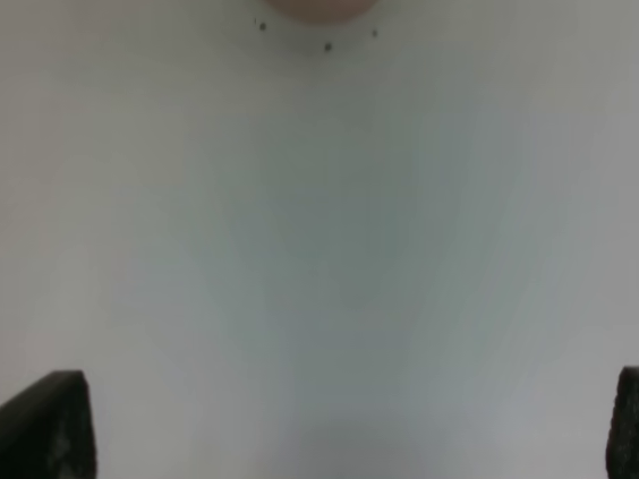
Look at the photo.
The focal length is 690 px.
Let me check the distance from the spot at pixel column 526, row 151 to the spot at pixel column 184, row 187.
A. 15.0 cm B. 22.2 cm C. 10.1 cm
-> A
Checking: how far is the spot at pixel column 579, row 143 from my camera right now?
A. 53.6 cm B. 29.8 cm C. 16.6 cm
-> B
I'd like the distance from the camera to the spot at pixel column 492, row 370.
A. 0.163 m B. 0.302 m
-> B
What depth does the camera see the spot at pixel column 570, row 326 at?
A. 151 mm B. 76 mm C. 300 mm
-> C
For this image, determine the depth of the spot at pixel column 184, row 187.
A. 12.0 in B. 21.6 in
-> A
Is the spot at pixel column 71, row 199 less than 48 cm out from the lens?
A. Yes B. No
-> A
